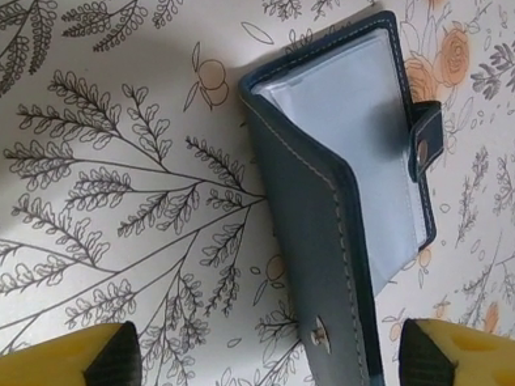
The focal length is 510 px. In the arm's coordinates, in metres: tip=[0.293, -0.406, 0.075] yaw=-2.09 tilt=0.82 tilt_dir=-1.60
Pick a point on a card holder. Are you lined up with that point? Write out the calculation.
Card holder: pixel (384, 143)
Going straight down, the gripper lands at: (123, 272)
Offset right in the picture ~ 0.105 m
Offset up in the picture ~ 0.029 m
Picture right, in the arm's axes = (cos(yaw), sin(yaw)) = (cos(-2.09), sin(-2.09)) = (-0.496, -0.868)
Picture up, in the arm's axes = (-sin(yaw), cos(yaw)) = (0.868, -0.496)
Move = offset right * picture right + offset up * picture up = 0.105 * (-0.496, -0.868) + 0.029 * (0.868, -0.496) = (-0.027, -0.106) m
New position = tip + move = (0.293, -0.406) + (-0.027, -0.106) = (0.266, -0.512) m
Length of the move = sqrt((-0.027)**2 + (-0.106)**2) = 0.109 m
Lined up (within 0.02 m)? 0.109 >= 0.02, so no
